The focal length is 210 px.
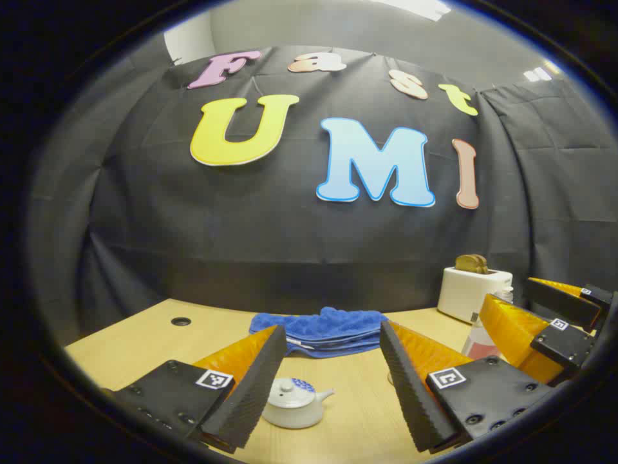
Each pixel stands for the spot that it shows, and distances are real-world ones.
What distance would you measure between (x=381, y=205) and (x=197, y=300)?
683mm

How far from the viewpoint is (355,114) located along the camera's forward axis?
23.35 inches

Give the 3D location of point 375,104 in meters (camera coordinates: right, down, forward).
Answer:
(0.226, -0.537, 0.594)

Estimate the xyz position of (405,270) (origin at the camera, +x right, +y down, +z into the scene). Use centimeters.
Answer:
(28.7, 13.2, 55.4)

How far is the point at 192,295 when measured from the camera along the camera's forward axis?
583 millimetres

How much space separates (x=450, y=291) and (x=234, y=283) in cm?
64.7

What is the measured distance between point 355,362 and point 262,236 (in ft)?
1.405

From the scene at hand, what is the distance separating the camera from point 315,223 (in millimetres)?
570

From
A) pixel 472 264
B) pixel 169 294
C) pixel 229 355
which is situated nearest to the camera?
pixel 229 355

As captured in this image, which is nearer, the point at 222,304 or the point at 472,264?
the point at 472,264

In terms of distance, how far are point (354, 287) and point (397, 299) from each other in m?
0.149

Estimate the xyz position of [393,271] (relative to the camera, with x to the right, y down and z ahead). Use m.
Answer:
(0.244, 0.132, 0.556)

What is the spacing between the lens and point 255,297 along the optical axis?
57.5 centimetres

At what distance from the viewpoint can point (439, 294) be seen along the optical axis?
0.545m

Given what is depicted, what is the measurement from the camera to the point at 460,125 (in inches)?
22.40

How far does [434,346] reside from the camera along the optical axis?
3.32 inches

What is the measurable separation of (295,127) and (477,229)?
74.1 centimetres

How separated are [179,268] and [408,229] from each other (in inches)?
28.62

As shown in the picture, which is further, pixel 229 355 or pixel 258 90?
pixel 258 90

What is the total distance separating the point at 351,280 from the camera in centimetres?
56.1

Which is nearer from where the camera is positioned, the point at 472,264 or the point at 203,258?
the point at 472,264

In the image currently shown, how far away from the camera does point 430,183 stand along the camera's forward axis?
562mm

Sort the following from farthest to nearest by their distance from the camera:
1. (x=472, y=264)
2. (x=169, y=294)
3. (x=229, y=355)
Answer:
(x=169, y=294), (x=472, y=264), (x=229, y=355)
